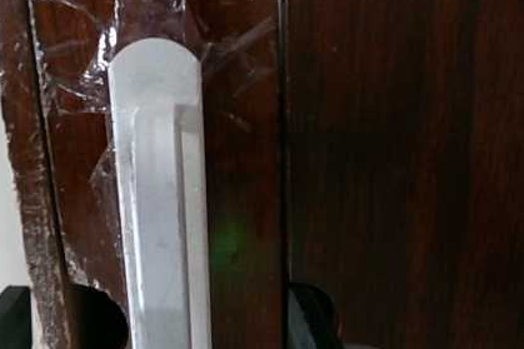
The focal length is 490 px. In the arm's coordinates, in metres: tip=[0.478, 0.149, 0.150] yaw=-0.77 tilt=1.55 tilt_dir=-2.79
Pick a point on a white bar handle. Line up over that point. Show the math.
White bar handle: pixel (160, 249)
Where the gripper would land: (194, 272)
Gap right in the image ≈ -0.008 m
Gap up in the image ≈ 0.024 m
Image right, in the arm's axes = (cos(yaw), sin(yaw)) = (cos(-0.77), sin(-0.77)) = (0.718, -0.696)
Image up, in the arm's axes = (-sin(yaw), cos(yaw)) = (0.696, 0.718)
Move = gap right × image right + gap up × image up = -0.008 × (0.718, -0.696) + 0.024 × (0.696, 0.718) = (0.011, 0.023) m
New position = tip + move = (0.478, 0.149) + (0.011, 0.023) = (0.489, 0.172) m
Distance to move = √(0.011² + 0.023²) = 0.025 m
Already lined up (within 0.02 m)? 0.025 ≥ 0.02, so no
